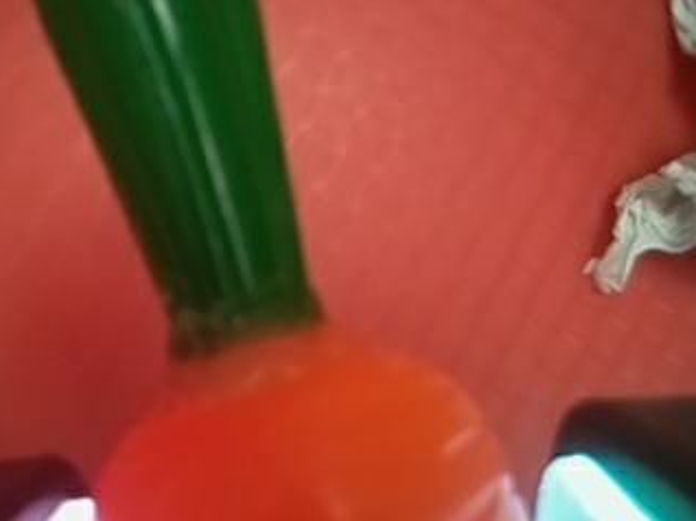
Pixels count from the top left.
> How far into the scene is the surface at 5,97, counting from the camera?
It's 12.5 cm away.
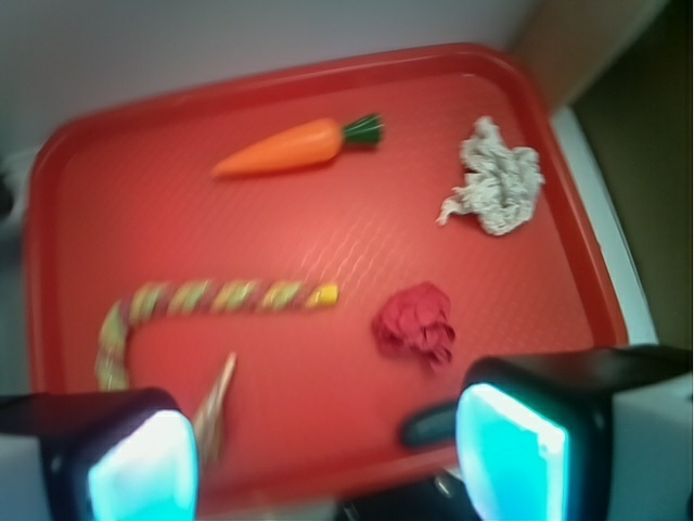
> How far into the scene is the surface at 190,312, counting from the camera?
It's 24.4 cm away.
